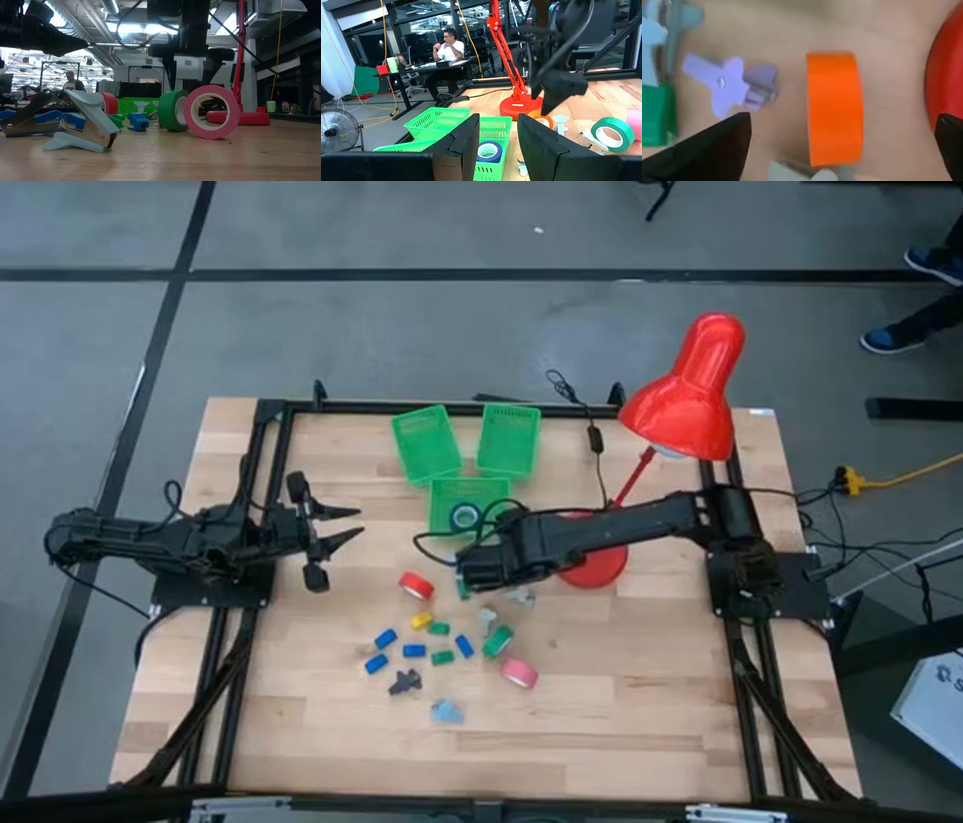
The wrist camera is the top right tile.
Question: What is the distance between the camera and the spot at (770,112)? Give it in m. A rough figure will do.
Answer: 0.18 m

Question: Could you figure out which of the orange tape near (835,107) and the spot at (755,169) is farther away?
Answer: the spot at (755,169)

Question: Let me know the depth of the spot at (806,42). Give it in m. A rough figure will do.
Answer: 0.18 m

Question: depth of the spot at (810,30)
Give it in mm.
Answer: 180 mm

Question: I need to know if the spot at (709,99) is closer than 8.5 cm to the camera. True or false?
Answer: false

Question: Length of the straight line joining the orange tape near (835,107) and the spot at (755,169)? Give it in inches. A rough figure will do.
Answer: 3 in

